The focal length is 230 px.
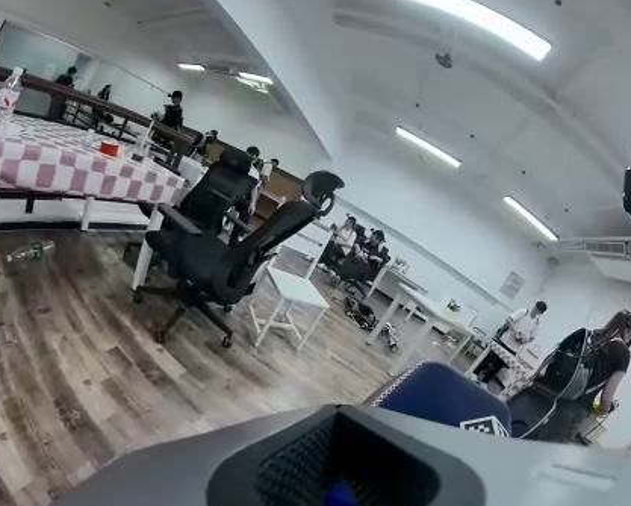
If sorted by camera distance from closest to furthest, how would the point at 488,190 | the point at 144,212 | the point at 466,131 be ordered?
the point at 144,212, the point at 466,131, the point at 488,190

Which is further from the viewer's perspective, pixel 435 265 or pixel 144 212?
pixel 435 265

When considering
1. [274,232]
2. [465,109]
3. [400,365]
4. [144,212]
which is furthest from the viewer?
[465,109]

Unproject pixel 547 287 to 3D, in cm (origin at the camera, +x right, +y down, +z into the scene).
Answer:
(531.9, 55.5, 373.6)

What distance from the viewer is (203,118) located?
6.269 metres

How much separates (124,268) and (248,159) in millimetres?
1290

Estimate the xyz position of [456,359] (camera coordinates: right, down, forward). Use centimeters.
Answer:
(249.9, 183.5, 329.1)

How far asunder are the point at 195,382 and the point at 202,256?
616mm

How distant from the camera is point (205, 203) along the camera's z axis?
6.010 feet

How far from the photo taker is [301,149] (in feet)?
18.009

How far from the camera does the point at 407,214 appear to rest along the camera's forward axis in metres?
4.860

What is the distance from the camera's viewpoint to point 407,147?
187.59 inches

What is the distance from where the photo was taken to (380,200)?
5034 millimetres

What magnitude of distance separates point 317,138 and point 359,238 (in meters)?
2.165

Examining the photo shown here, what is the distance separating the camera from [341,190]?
5289 millimetres

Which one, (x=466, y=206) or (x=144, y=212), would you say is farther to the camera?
(x=466, y=206)

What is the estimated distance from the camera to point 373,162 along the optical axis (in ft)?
16.541

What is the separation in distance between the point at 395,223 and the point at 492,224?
7.293ft

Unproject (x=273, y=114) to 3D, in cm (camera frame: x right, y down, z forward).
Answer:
(-111.0, -357.1, 558.3)

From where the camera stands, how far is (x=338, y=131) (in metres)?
4.654

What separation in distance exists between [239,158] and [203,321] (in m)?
1.378

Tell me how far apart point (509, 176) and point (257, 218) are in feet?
18.185
